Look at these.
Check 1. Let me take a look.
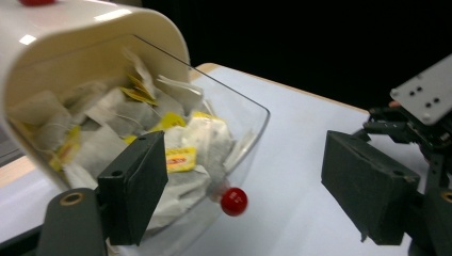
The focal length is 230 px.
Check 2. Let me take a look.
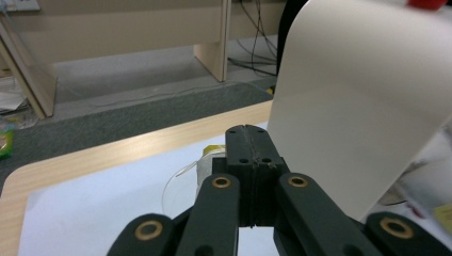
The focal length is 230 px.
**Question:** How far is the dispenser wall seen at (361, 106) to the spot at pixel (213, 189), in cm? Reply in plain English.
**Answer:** I get 16.8 cm.

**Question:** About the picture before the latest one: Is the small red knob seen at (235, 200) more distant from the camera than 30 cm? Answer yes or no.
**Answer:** no

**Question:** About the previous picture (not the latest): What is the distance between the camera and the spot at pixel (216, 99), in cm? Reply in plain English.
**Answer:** The depth is 18.9 cm.

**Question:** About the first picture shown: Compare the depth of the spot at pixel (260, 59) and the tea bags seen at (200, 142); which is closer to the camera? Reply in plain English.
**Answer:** The tea bags seen at (200, 142) is closest.

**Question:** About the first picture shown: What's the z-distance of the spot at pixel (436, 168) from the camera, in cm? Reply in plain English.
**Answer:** The depth is 23.9 cm.

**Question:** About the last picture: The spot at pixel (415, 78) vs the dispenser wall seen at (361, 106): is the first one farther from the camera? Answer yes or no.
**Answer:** no

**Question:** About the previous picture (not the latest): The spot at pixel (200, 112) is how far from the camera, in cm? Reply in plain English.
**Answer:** 18.3 cm from the camera.

